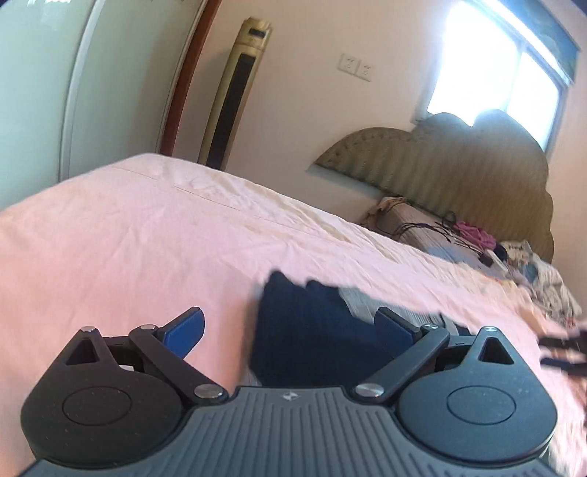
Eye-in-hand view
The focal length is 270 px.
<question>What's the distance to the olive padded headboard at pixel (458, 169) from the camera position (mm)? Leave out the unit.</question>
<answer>1237</answer>
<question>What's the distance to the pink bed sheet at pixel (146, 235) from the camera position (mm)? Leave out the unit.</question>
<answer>296</answer>
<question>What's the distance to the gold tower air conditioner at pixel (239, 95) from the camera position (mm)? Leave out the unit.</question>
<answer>964</answer>
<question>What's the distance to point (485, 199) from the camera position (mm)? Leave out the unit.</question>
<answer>1299</answer>
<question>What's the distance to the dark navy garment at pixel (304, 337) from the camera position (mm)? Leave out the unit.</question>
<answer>237</answer>
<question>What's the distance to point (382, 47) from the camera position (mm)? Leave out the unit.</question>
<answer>1028</answer>
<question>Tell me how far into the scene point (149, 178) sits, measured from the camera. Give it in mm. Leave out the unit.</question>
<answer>431</answer>
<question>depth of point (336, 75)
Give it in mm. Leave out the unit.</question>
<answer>1103</answer>
